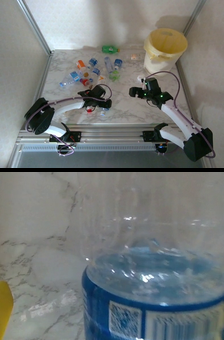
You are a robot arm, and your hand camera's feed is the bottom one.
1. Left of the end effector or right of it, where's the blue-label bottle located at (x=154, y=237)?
Right.
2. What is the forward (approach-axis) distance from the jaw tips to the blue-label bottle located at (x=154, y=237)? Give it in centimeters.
4.4 centimeters.
